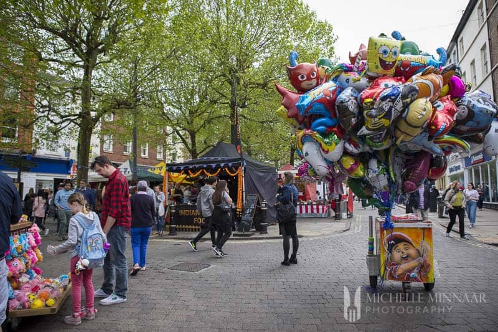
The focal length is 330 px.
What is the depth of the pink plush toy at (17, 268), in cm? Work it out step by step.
Edge pixels: (7, 266), (25, 266)
Actual size ≈ 22.4 cm
Size in the image = 25 - 7 = 18 px
Depth = focal length * actual size / size in the image = 330 * 22.4 / 18 = 410.7 cm
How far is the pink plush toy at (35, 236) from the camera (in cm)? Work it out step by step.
Edge pixels: (33, 223), (36, 246)
Actual size ≈ 33.3 cm
Size in the image = sqrt((36 - 33)^2 + (246 - 223)^2) = 23 px
Depth = focal length * actual size / size in the image = 330 * 33.3 / 23 = 477.8 cm
